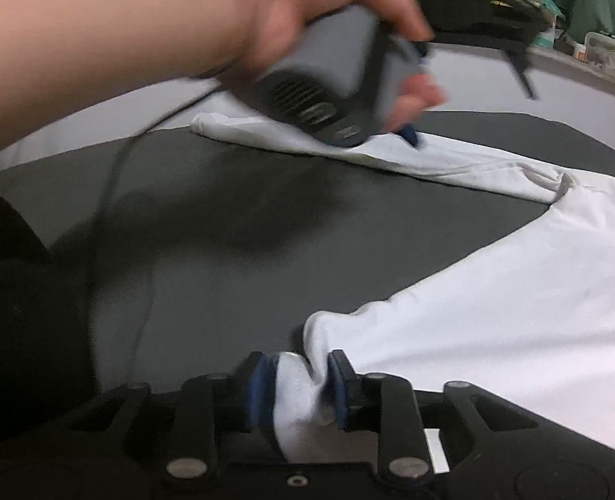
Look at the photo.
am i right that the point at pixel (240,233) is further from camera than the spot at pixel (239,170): No
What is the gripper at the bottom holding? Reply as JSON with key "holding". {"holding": "white fabric"}
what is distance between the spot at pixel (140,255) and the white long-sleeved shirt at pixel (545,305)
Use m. 0.258m
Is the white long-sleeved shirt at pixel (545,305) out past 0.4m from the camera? No
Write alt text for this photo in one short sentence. A gripper pinches white fabric on a dark grey surface while a hand holds a grey device above it.
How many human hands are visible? Just one
